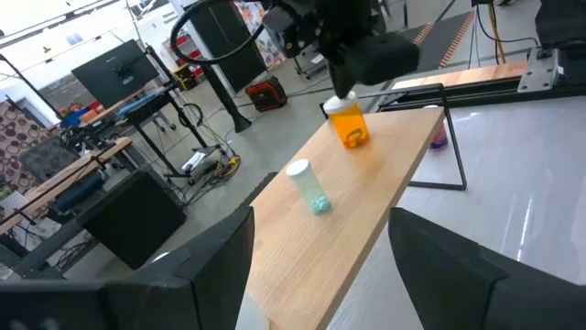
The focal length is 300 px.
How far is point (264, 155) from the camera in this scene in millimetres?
2925

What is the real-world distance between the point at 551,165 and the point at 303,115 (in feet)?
9.593

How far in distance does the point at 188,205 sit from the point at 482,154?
2.748m

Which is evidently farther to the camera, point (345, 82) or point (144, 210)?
point (144, 210)

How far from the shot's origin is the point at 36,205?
2.208 meters

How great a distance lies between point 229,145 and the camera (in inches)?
138.21

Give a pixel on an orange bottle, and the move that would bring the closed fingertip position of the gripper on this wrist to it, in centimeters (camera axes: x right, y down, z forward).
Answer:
(349, 124), offset (6.2, -7.7, 28.9)

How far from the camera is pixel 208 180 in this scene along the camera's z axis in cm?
309.0

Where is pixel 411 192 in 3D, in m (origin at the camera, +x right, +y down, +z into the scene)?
(0.195, 0.041, 0.498)

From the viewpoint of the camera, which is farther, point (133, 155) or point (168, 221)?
point (133, 155)

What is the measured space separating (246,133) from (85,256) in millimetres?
2093

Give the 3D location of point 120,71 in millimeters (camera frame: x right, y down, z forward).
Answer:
(-1654, -902, 2774)

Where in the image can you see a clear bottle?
(309,187)

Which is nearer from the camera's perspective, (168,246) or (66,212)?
(168,246)

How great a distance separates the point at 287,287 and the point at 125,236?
2460 millimetres

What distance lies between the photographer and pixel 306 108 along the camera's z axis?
11.093ft

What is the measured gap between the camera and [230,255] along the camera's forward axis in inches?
3.09

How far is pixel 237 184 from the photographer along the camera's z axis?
2.706 meters

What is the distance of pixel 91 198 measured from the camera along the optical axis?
10.067ft
